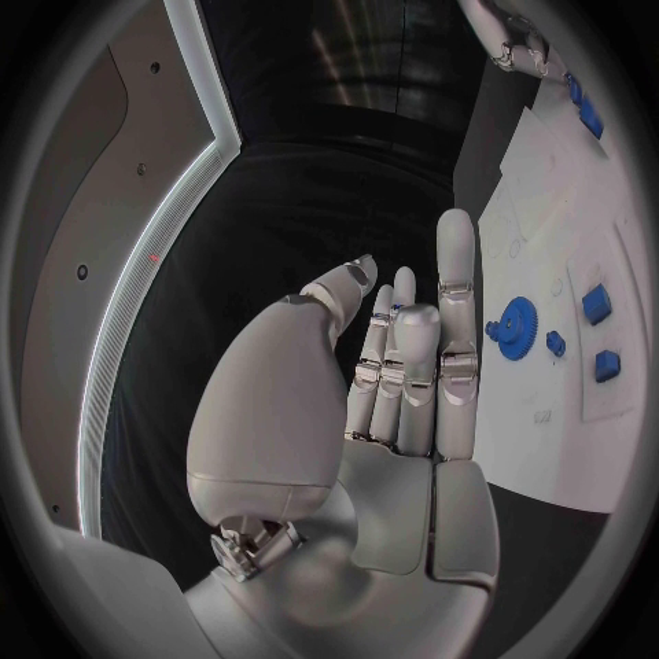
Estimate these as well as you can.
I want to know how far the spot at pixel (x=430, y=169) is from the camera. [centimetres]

Roughly 81.1 centimetres.

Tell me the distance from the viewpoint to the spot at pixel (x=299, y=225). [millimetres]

It's roughly 802 millimetres from the lens.

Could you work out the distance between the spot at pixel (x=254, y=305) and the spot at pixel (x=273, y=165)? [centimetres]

Roughly 84.7 centimetres in a straight line.

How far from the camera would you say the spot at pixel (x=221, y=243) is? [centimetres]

Close to 86.4 centimetres.

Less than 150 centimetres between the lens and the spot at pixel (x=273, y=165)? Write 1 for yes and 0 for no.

1

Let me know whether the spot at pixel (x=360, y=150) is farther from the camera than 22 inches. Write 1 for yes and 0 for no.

1

